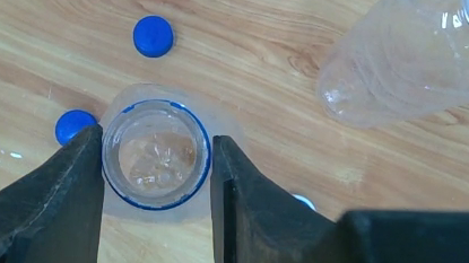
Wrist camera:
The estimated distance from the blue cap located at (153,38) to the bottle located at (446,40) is 210 millimetres.
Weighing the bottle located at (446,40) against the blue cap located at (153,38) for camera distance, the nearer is the bottle.
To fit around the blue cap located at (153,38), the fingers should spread 29 millimetres.
